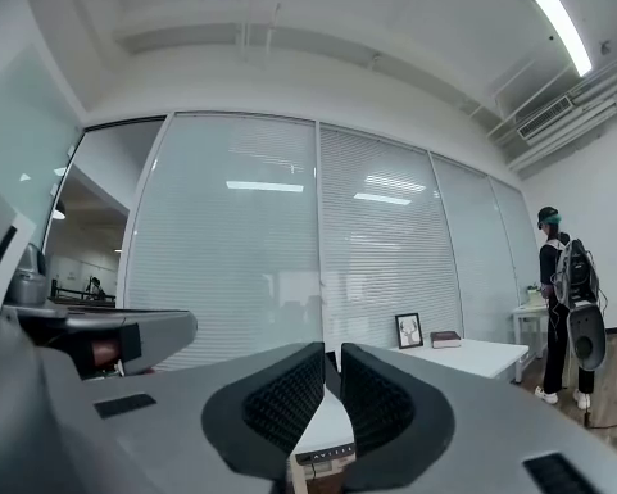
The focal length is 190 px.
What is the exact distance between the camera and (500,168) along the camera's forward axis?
6.253ft

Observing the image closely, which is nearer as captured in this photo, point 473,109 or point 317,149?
point 317,149

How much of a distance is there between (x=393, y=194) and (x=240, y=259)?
115.0cm

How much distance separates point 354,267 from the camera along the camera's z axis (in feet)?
3.72

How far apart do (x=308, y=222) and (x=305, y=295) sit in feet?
1.42

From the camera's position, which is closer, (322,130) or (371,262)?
(371,262)

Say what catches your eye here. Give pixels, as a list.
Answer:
- backpack (580, 273)

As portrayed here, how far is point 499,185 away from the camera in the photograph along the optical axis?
177.7cm

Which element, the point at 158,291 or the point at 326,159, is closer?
the point at 158,291

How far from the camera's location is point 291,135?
1335 millimetres

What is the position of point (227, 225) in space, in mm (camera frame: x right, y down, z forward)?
(-462, -125, 1080)

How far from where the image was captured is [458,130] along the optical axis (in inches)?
73.77

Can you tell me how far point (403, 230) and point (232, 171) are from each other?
1.22m

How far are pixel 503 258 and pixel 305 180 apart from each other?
6.951ft

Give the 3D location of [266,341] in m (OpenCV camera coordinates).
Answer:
(-0.227, 0.490, 0.943)

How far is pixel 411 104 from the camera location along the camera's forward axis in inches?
69.86

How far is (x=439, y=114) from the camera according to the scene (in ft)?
6.10

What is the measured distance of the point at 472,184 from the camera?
5.311 ft
